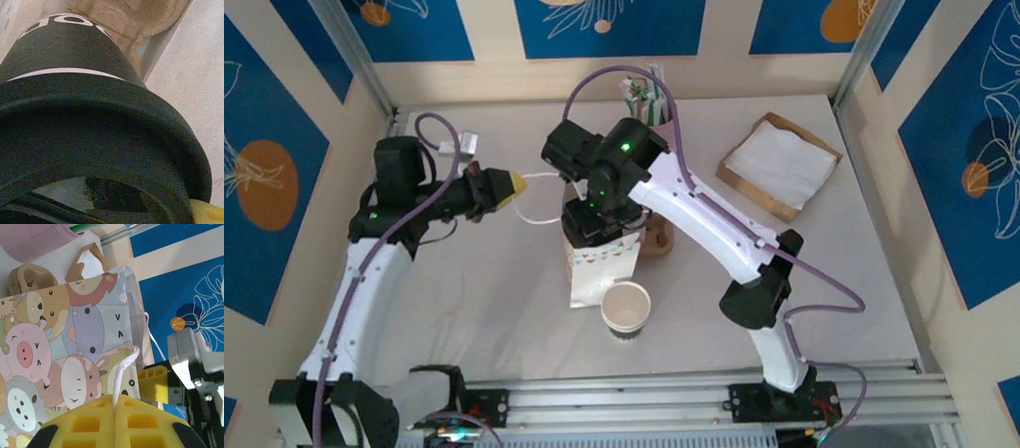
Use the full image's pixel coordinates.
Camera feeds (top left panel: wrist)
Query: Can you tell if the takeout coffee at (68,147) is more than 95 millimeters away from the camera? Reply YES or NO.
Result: NO
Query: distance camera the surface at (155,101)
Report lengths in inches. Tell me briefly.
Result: The surface at (155,101) is at a depth of 3.5 inches.
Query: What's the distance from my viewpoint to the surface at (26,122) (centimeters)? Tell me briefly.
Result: Looking through the camera, the surface at (26,122) is about 7.9 centimeters away.
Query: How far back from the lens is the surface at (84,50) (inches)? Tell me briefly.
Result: The surface at (84,50) lies at roughly 4.3 inches from the camera.
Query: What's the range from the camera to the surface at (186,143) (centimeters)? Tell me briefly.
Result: The distance from the camera to the surface at (186,143) is 8.9 centimeters.
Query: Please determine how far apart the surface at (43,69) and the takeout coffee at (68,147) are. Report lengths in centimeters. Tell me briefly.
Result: The distance of the surface at (43,69) from the takeout coffee at (68,147) is about 3.2 centimeters.
